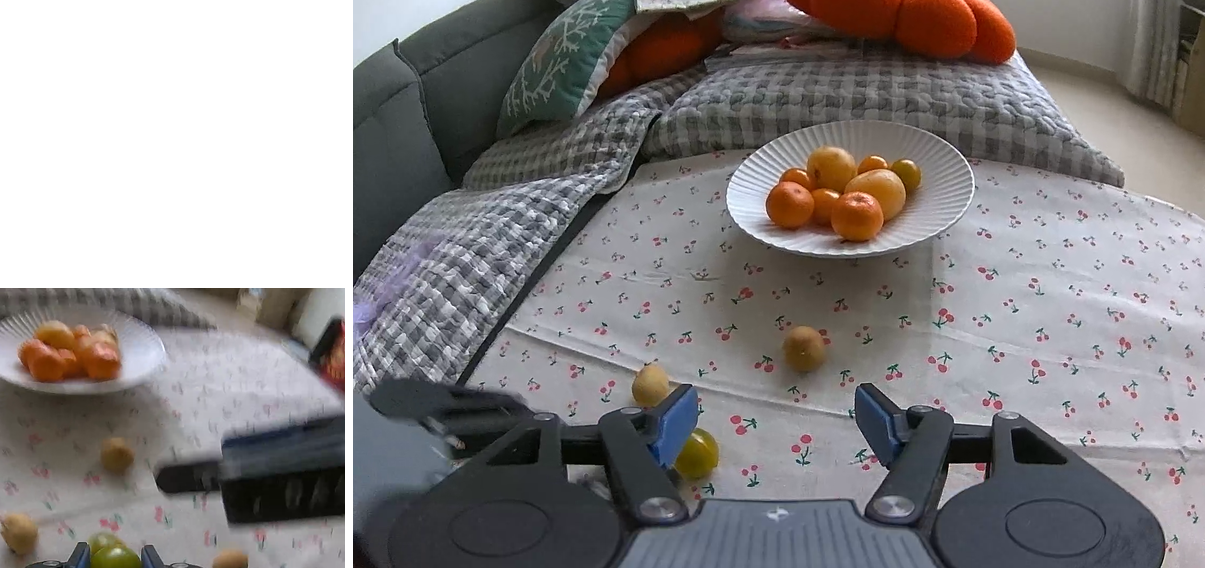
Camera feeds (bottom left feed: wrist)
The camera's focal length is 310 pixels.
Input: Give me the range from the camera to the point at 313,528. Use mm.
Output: Roughly 264 millimetres.
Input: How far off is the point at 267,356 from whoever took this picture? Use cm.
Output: The point at 267,356 sits about 56 centimetres away.
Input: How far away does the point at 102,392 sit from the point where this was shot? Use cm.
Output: That's 33 centimetres.
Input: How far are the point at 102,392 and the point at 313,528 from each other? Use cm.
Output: I get 26 centimetres.
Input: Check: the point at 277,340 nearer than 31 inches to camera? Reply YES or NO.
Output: NO
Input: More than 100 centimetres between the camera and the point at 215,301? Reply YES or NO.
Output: YES
